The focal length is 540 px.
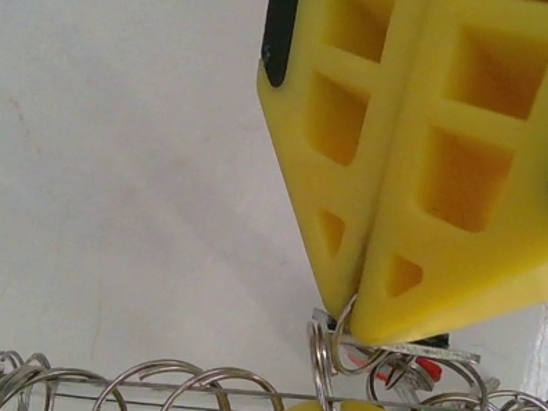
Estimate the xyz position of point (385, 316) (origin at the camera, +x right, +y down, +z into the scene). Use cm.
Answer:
(1.4, 1.4, 6.8)

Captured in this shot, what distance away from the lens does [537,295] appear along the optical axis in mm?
63

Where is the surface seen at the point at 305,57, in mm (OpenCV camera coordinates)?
(4, -20, 73)

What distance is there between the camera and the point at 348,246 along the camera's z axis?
72 mm

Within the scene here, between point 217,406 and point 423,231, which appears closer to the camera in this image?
point 423,231

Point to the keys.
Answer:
(417, 370)

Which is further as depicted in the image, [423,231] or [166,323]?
[166,323]

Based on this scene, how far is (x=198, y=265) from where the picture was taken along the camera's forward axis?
0.811 ft

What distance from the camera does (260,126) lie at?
0.906 ft

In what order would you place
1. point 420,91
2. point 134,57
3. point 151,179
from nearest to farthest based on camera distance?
1. point 420,91
2. point 151,179
3. point 134,57

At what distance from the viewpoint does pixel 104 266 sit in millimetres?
247

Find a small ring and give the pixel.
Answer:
[323, 363]

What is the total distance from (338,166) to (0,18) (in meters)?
0.291

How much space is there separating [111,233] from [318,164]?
0.197 meters

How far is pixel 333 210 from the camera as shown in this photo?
7.3cm

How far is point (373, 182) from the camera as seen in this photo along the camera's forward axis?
0.221ft

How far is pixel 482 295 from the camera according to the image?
0.196ft

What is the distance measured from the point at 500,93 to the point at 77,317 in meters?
0.217

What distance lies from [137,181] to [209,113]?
0.049m
